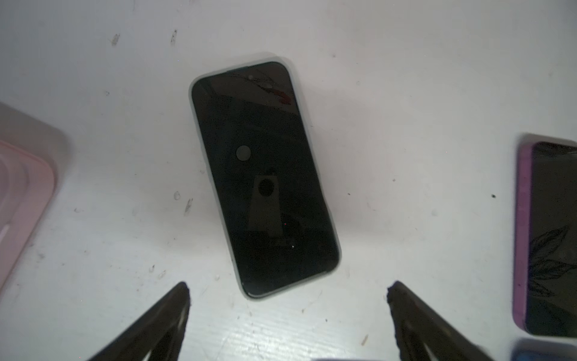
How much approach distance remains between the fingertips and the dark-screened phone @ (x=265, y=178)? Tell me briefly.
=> 6.2 cm from the fingertips.
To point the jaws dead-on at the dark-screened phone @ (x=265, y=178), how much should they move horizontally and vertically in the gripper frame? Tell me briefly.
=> Approximately 1.5 cm to the left and 2.4 cm up.
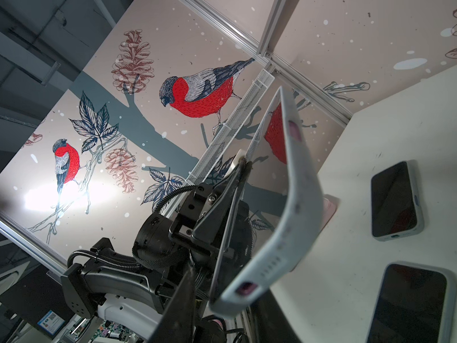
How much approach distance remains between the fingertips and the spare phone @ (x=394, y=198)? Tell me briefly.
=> 22.4 cm from the fingertips.
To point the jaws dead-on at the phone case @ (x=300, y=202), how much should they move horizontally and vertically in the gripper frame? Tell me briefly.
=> Approximately 2.1 cm to the right and 5.6 cm up.
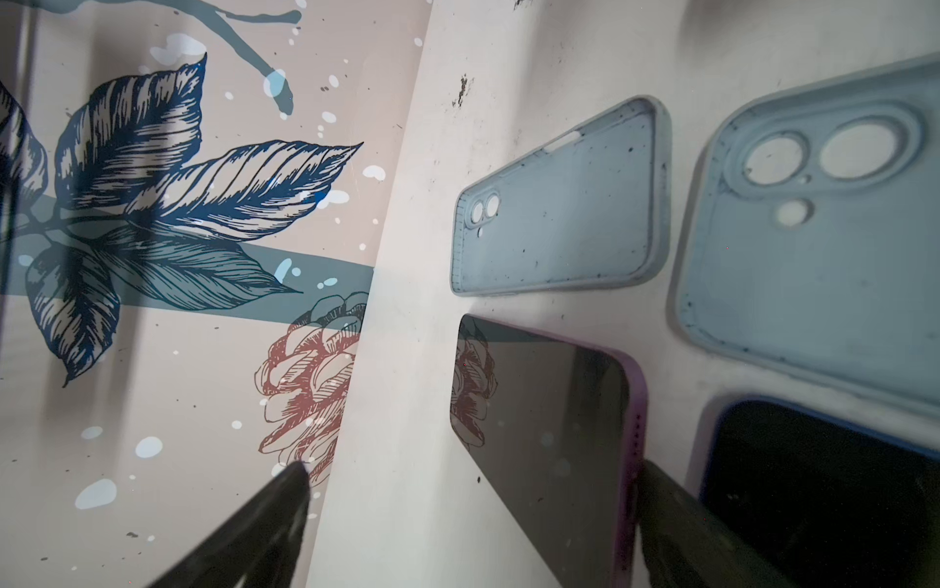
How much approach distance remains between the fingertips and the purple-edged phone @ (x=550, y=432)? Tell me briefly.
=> 4.3 cm from the fingertips.
